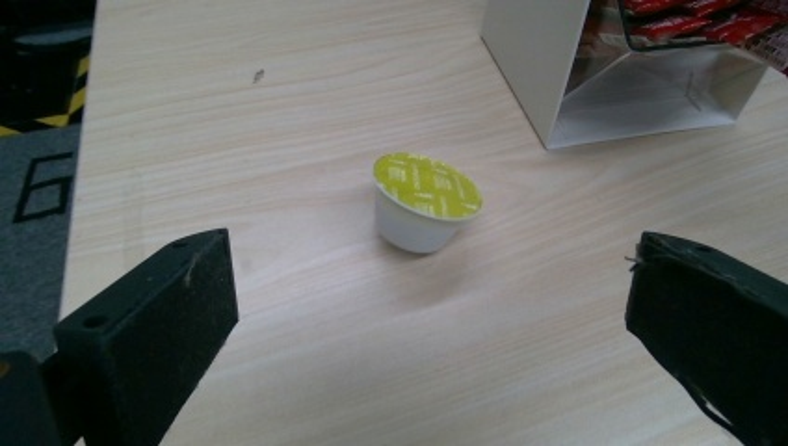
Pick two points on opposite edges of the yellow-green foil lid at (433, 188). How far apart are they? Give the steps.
Physical size ≈ 5.5 cm
Edges: (373, 168), (481, 204)
Apparent size = √((481 − 373)² + (204 − 168)²) = 114 px
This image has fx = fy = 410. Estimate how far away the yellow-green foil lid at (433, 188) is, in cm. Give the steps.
Distance = focal length × physical size ÷ apparent size = 410 × 5.5 ÷ 114 = 19.8 cm
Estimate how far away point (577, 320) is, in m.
0.188
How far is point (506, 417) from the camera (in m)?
0.165
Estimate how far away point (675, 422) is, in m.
0.165
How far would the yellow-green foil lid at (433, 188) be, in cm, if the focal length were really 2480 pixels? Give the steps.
Distance = focal length × physical size ÷ apparent size = 2480 × 5.5 ÷ 114 = 119.6 cm
